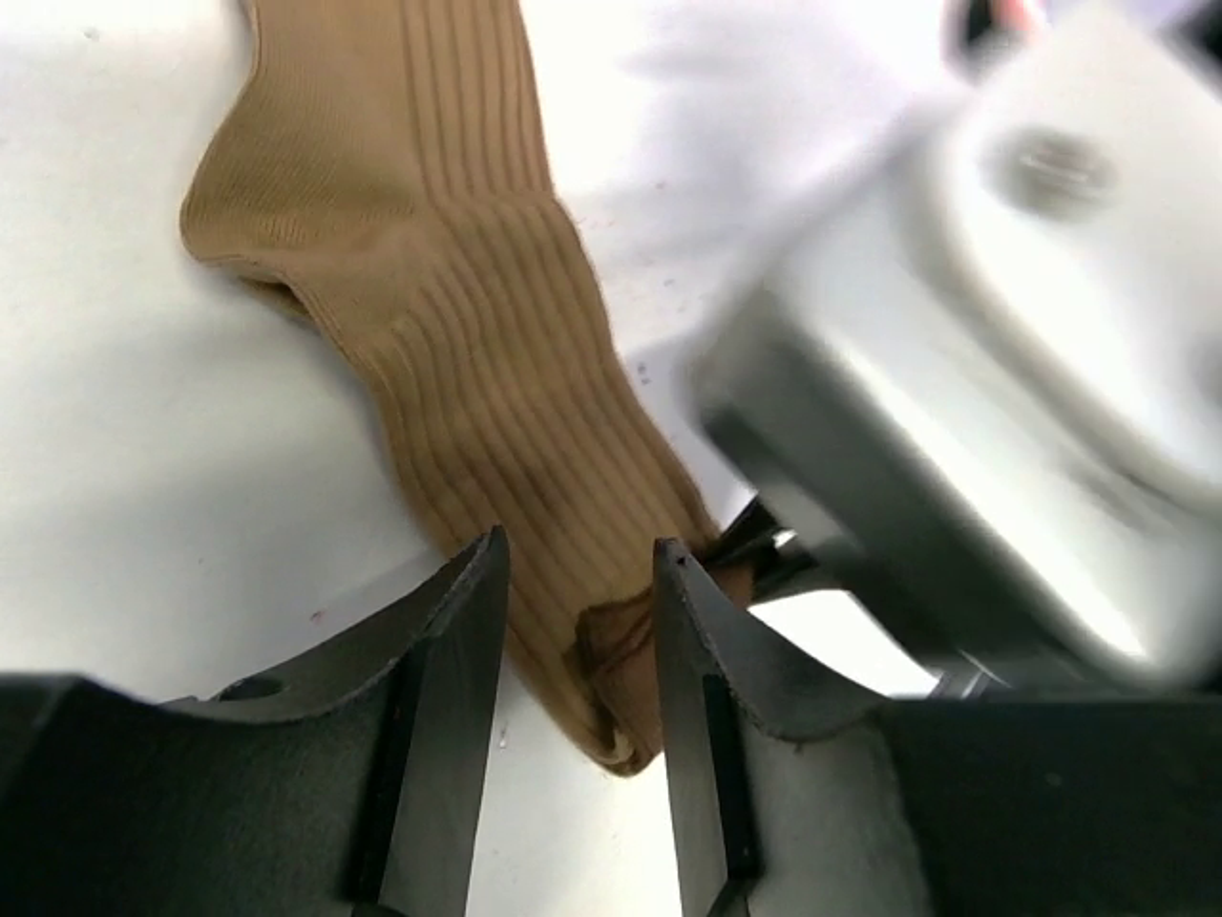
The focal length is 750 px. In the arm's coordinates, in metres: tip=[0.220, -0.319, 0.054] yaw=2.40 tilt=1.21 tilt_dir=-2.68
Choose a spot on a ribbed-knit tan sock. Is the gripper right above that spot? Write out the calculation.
Ribbed-knit tan sock: pixel (371, 186)
Where the gripper would land: (459, 558)
Offset right in the image ≈ -0.037 m
Offset up in the image ≈ 0.076 m
Image right, in the arm's axes = (cos(yaw), sin(yaw)) = (cos(2.40), sin(2.40)) = (-0.737, 0.675)
Image up, in the arm's axes = (-sin(yaw), cos(yaw)) = (-0.675, -0.737)
Move = offset right × image right + offset up × image up = -0.037 × (-0.737, 0.675) + 0.076 × (-0.675, -0.737) = (-0.024, -0.081) m
Goal = tip + move = (0.220, -0.319) + (-0.024, -0.081) = (0.196, -0.400) m
Distance to move = √((-0.024)² + (-0.081)²) = 0.084 m
Lined up (within 0.02 m)? 0.084 ≥ 0.02, so no
